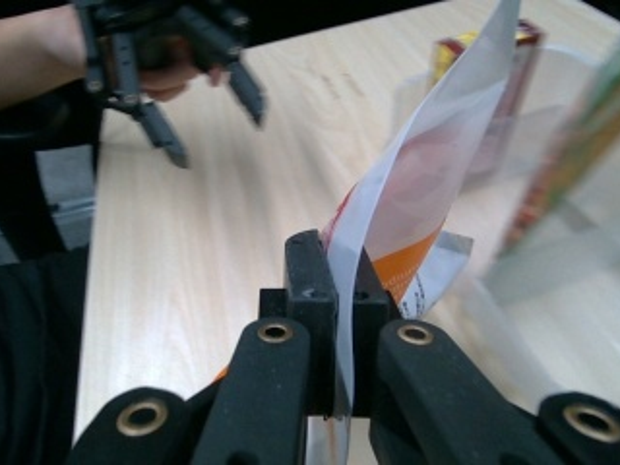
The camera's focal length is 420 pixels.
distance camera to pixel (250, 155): 413mm
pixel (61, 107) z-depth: 422mm
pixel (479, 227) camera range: 333mm
